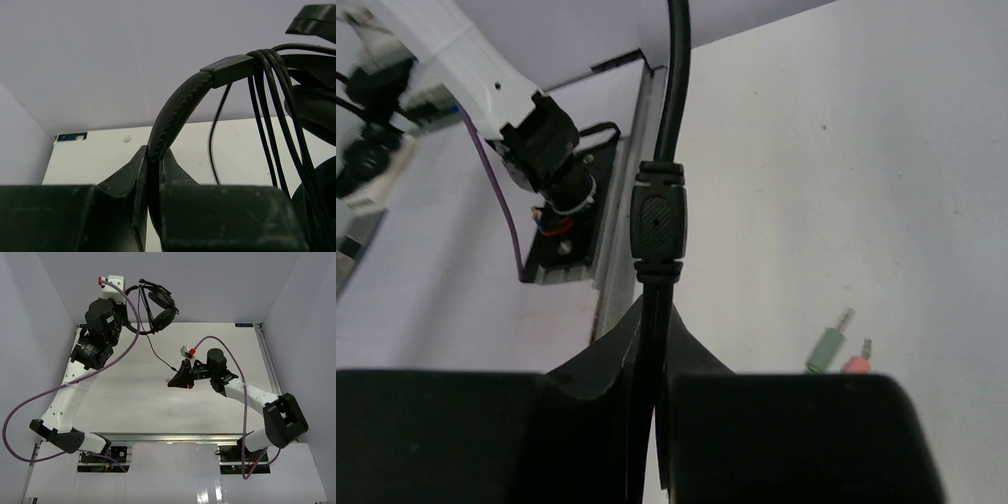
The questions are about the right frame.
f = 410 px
Test item: indicate whether the pink plug at (858, 357) is located left or right of the gripper. Going by the photo, right.
Test item: indicate whether the green plug at (827, 347) is located left or right of the gripper. Going by the photo, right.
What is the lateral distance, with direction, from the gripper tips to the small inline block at (658, 226), in cm? Should be 0.4 centimetres to the right.
what is distance of the small inline block at (658, 226) to the camera
In cm, please. It's roughly 8.2 centimetres from the lens.
How much further along its pointing direction must the tool tip go to reach the level of the pink plug at (858, 357), in cm? Approx. 5.7 centimetres.
